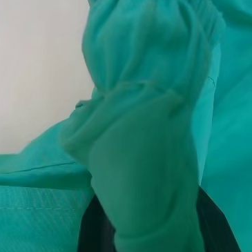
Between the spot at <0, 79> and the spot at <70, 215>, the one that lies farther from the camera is the spot at <0, 79>.
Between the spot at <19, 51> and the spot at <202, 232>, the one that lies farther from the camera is the spot at <19, 51>.
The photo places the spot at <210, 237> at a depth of 0.066 metres.
